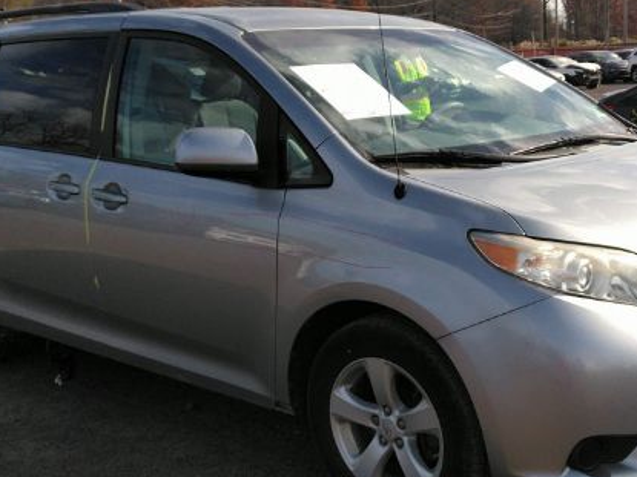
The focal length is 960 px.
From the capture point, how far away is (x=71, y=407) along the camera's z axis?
4822 mm

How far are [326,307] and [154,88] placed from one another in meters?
1.41

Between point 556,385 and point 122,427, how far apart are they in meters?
2.47

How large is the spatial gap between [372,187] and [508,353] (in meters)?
0.79

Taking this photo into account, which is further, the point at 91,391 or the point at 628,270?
the point at 91,391

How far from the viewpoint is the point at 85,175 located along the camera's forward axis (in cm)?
430

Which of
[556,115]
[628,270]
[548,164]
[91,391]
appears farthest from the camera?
[91,391]

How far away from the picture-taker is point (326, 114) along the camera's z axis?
11.6 ft

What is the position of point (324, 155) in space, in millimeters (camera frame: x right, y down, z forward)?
(24, -291, 3404)

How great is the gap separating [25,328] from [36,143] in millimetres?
926

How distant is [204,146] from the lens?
3.48m

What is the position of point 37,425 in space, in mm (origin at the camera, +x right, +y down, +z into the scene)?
(-1319, 885, 4608)

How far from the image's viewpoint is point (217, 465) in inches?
158

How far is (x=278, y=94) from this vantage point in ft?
11.8

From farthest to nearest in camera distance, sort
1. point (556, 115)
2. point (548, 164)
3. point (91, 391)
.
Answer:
point (91, 391) → point (556, 115) → point (548, 164)

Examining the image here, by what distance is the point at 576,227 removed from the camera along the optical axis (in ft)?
9.56

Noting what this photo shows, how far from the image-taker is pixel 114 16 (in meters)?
4.49

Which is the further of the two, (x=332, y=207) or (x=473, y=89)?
(x=473, y=89)

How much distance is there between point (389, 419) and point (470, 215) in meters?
0.74

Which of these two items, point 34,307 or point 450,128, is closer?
point 450,128

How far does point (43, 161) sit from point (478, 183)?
2.27 m

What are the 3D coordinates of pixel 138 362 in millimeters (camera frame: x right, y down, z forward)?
(-765, 534, 4166)

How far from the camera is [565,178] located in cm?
330
